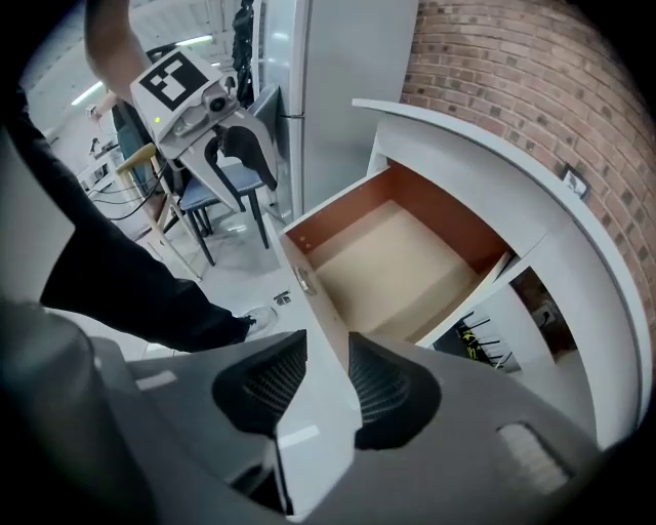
Pixel (368, 214) has a depth from the camera of 373 mm.
The estimated distance from pixel (229, 286) to pixel (309, 228) is 674 mm.
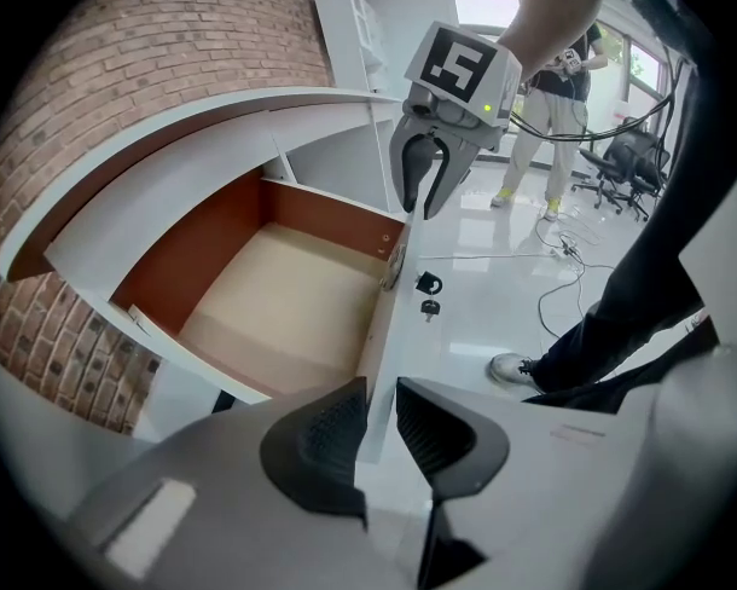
Pixel (290, 276) has a depth from the camera of 293 mm.
The estimated distance from pixel (488, 376) to pixel (329, 374) is 549 mm.
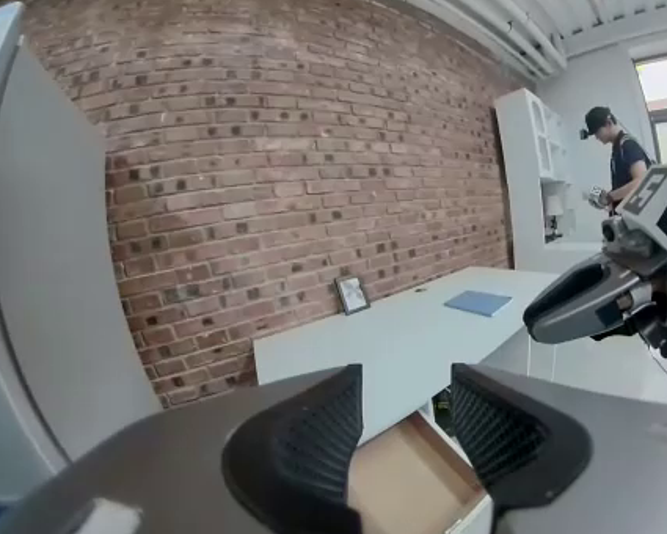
Pixel (410, 149) has a depth from the camera of 1115 mm.
The estimated distance from pixel (535, 113) to pixel (189, 294) is 2687 mm.
